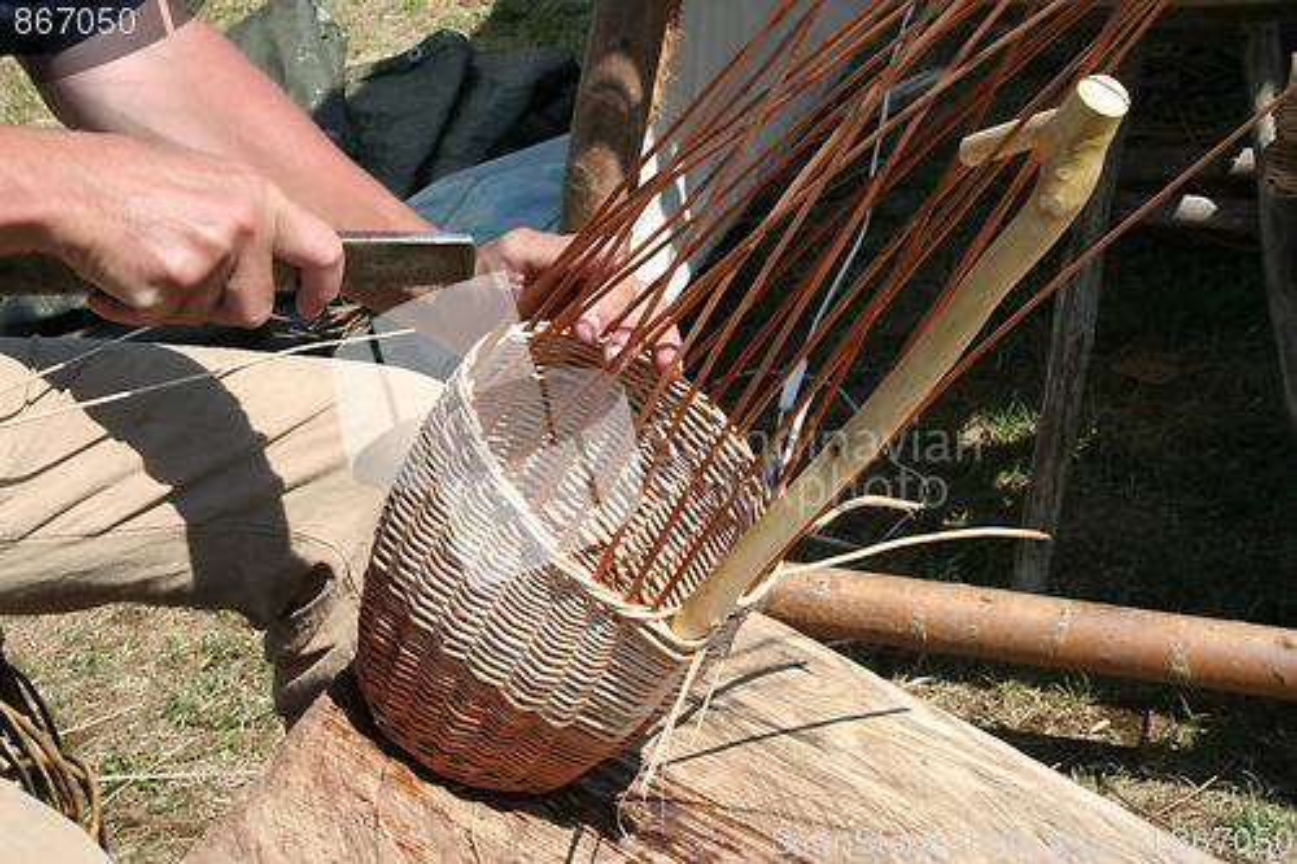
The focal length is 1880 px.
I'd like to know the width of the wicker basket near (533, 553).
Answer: Approximately 19.9 cm
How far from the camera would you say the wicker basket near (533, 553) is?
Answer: Approximately 97.1 cm
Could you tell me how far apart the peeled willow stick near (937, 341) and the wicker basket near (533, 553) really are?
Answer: Approximately 23.4 cm
